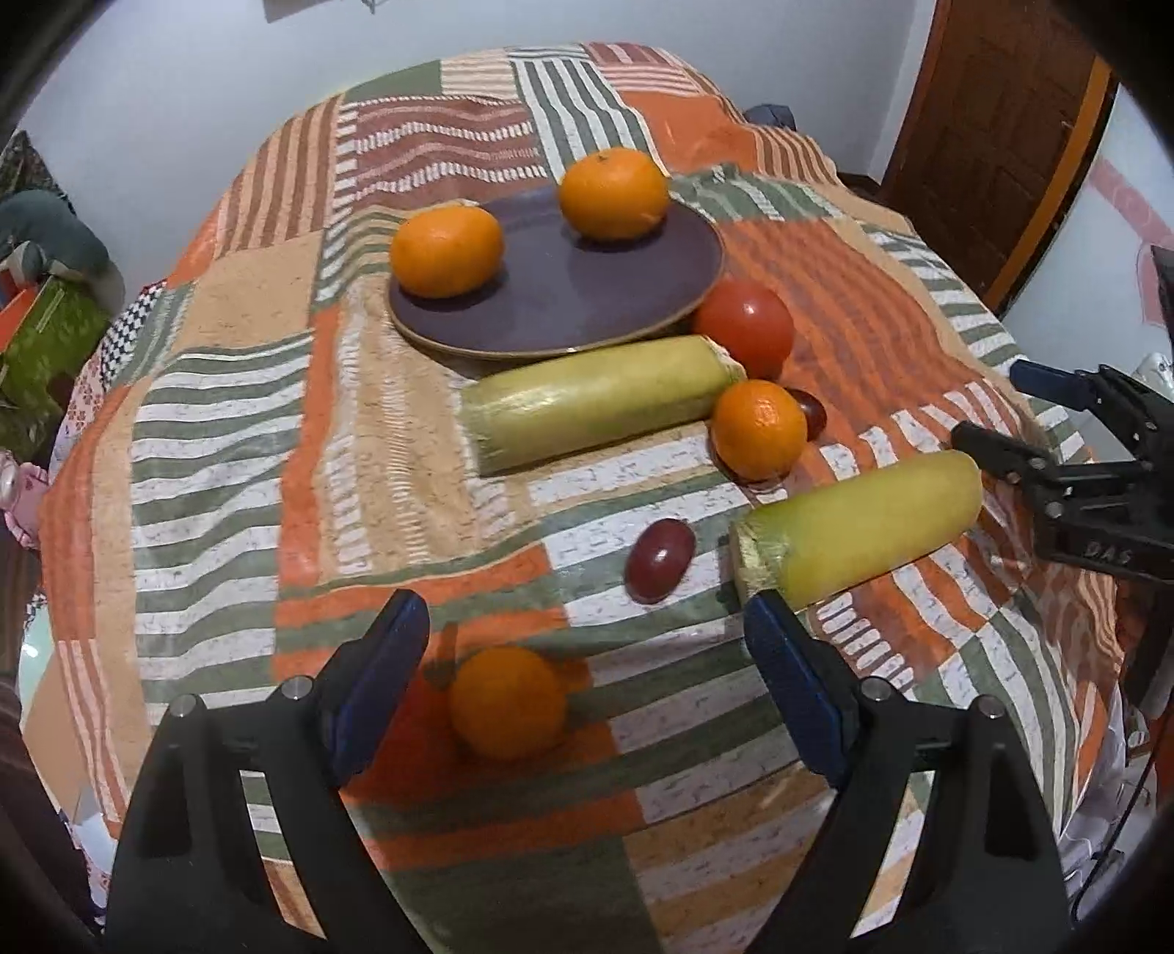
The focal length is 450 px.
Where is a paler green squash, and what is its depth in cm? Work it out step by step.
Position in the image: (599, 400)
Opposite edges: (591, 351), (616, 444)
Size in the image = sqrt((616 - 591)^2 + (444 - 351)^2) = 96 px
True size: about 3.7 cm
Depth = focal length * true size / size in the image = 450 * 3.7 / 96 = 17.3 cm
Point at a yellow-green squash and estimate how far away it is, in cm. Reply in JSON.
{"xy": [858, 529], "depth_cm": 12.2}
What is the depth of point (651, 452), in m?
0.175
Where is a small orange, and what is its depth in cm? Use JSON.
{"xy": [507, 700], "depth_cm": 10.8}
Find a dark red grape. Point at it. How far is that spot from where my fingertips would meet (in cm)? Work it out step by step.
Where the fingertips would meet: pixel (587, 591), depth: about 13.1 cm
Dark red grape: pixel (660, 559), depth: about 13.8 cm
Ahead = object depth - fingertip depth = 13.8 - 13.1 = 0.7 cm
Right of the fingertips: about 2.3 cm
Down from the fingertips: about -0.8 cm
Total distance = sqrt(ahead^2 + right^2 + down^2) = sqrt(0.7^2 + 2.3^2 + (-0.8)^2) = 2.5 cm
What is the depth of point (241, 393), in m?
0.206
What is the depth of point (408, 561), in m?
0.159
